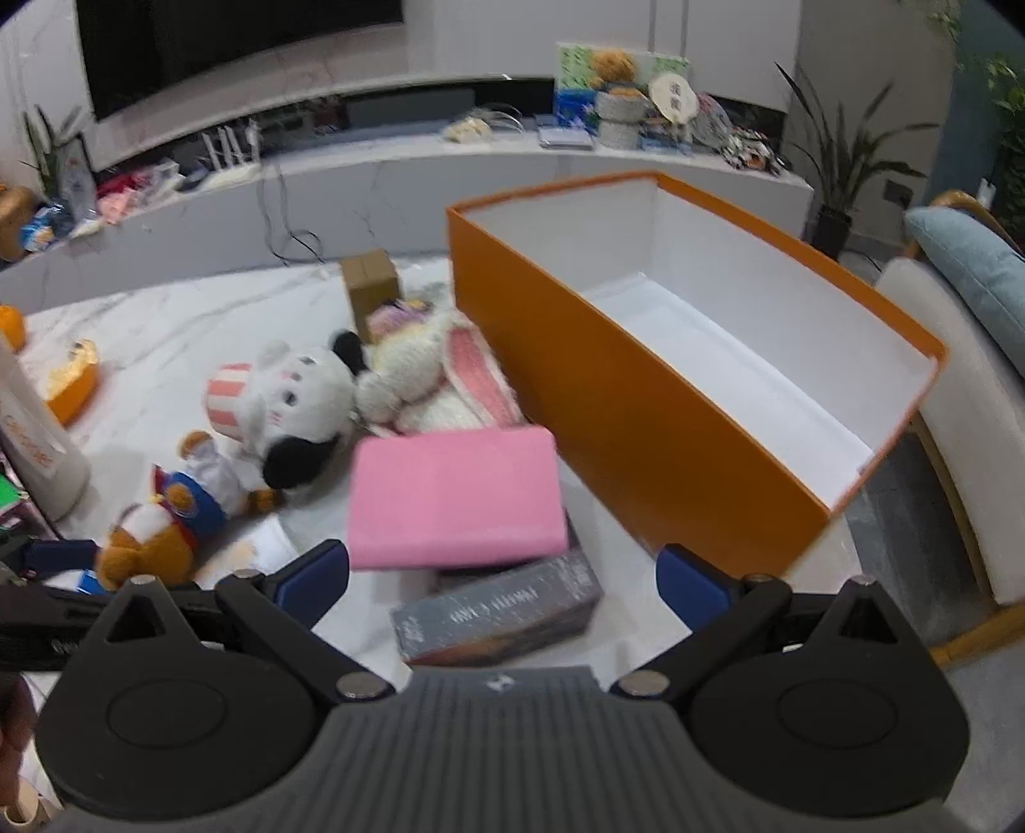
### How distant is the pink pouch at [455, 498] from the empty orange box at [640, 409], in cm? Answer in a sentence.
A straight line from the empty orange box at [640, 409] to the pink pouch at [455, 498] would be 9.4 centimetres long.

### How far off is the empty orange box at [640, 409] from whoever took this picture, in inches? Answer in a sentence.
The estimated depth of the empty orange box at [640, 409] from the camera is 8.3 inches.

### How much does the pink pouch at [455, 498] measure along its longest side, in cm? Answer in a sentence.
The length of the pink pouch at [455, 498] is about 10.0 centimetres.

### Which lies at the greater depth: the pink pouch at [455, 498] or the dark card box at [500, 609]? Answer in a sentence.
Between the pink pouch at [455, 498] and the dark card box at [500, 609], the one lying at greater depth is the pink pouch.

